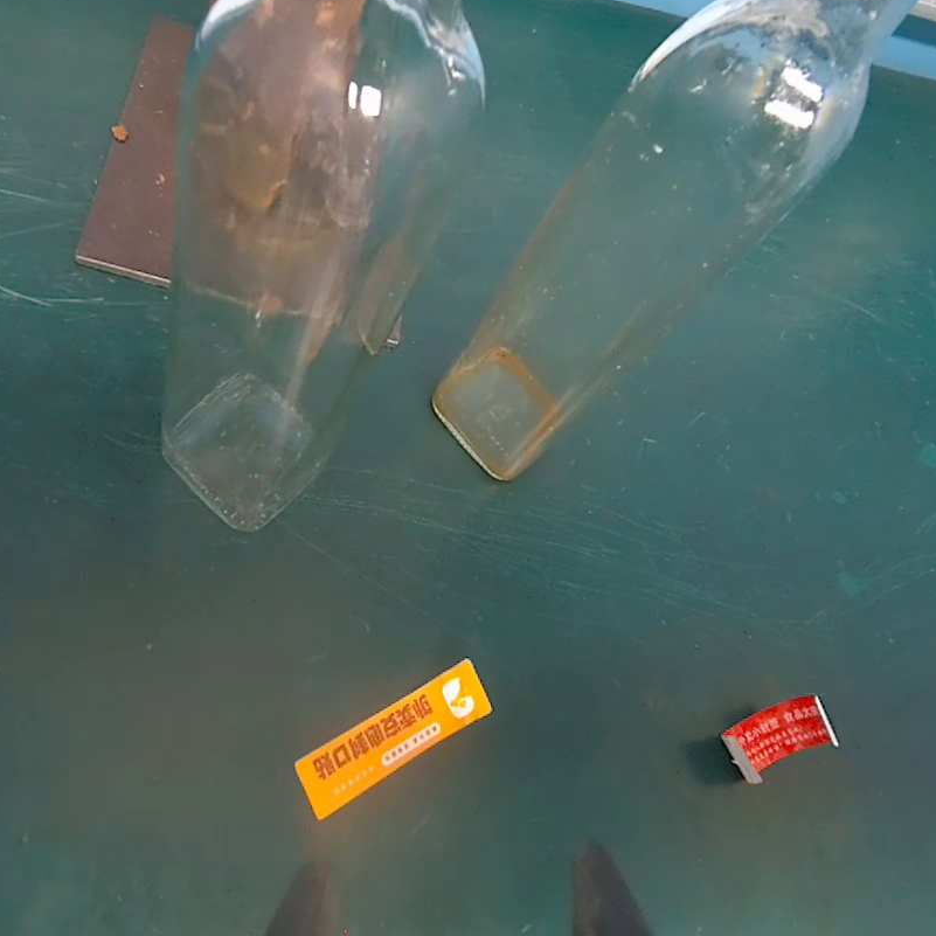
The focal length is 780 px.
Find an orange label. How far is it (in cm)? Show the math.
Position in the image: (356, 762)
Edge pixels: (306, 792), (481, 686)
Size in the image = √((481 - 306)² + (792 - 686)²) = 205 px
Actual size ≈ 7.4 cm
Distance from the camera = focal length × actual size / size in the image = 780 × 7.4 / 205 = 28.2 cm
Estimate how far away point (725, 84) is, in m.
0.196
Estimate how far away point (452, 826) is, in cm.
29.1
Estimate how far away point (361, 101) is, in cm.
14.8
